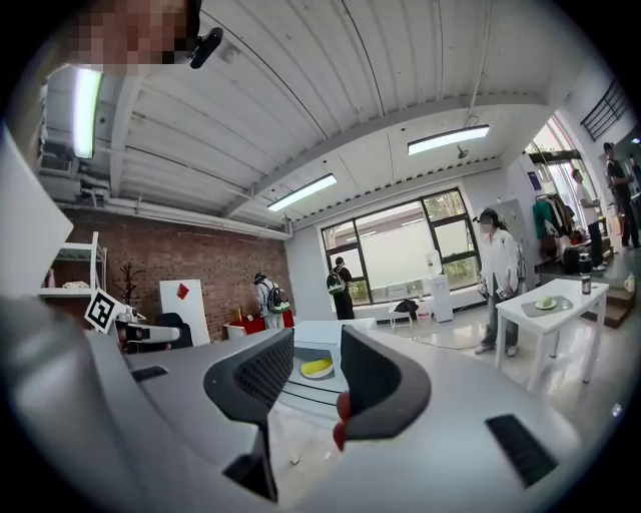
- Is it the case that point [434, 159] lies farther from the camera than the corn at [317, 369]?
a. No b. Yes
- b
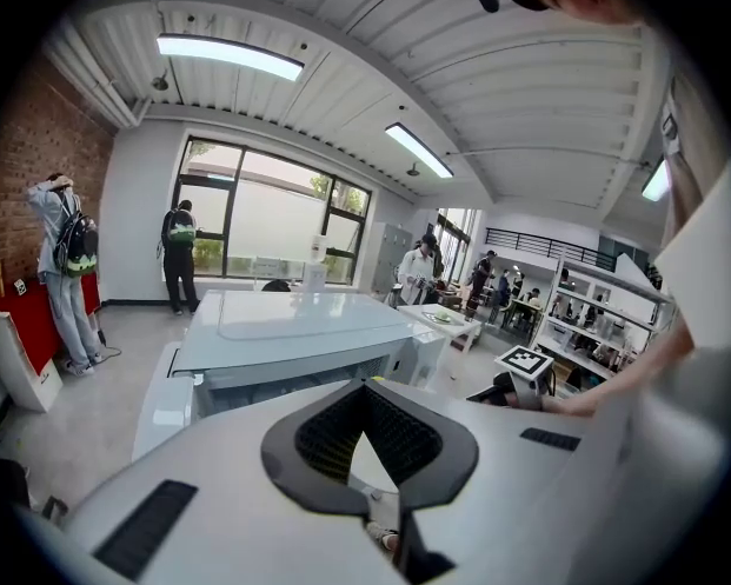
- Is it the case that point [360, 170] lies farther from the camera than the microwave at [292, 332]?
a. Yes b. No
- a
